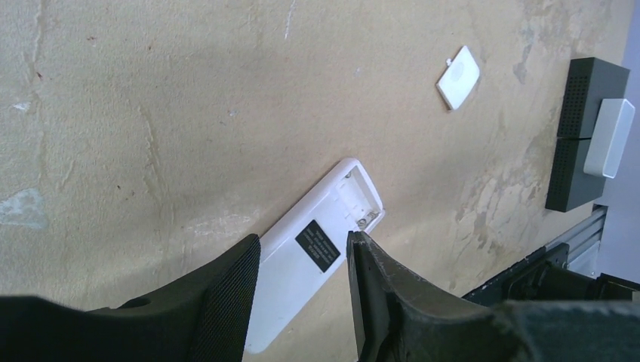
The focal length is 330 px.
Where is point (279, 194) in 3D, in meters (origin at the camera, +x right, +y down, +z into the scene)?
(-0.028, 0.007, 0.201)

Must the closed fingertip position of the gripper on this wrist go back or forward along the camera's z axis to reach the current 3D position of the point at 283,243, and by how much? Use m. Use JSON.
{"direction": "forward", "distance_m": 0.040}

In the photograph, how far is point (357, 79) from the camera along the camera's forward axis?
21.8cm

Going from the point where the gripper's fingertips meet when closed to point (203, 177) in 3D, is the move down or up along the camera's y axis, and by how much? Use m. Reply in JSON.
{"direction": "up", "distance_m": 0.028}

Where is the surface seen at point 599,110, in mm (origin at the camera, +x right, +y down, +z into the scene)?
(376, -101, 439)

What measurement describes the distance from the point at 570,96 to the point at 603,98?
2.71 inches

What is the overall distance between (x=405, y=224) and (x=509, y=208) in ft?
0.636

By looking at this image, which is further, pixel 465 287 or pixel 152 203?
pixel 465 287

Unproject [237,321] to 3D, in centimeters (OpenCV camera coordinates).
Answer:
(-2.9, 4.5, 10.5)

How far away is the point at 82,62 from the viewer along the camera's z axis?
133 millimetres

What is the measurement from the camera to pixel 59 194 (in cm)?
13.7

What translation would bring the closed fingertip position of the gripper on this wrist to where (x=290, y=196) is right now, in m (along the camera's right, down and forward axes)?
(-0.014, -0.016, 0.057)

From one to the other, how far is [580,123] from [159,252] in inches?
19.48

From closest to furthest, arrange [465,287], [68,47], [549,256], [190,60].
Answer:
1. [68,47]
2. [190,60]
3. [465,287]
4. [549,256]

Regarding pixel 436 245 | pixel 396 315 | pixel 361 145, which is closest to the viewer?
pixel 396 315

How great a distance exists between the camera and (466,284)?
369 mm

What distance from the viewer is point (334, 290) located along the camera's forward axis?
246 millimetres

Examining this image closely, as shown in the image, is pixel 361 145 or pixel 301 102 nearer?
pixel 301 102

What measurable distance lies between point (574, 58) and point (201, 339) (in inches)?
21.11

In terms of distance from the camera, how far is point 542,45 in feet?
1.188

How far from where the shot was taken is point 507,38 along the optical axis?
31.7cm

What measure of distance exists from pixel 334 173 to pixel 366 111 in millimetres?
54

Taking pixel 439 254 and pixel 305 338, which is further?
pixel 439 254

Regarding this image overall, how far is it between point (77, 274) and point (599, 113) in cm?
58.6

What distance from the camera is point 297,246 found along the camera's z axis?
19.4cm

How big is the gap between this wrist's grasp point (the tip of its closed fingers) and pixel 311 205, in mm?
49

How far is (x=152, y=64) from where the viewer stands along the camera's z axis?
148mm
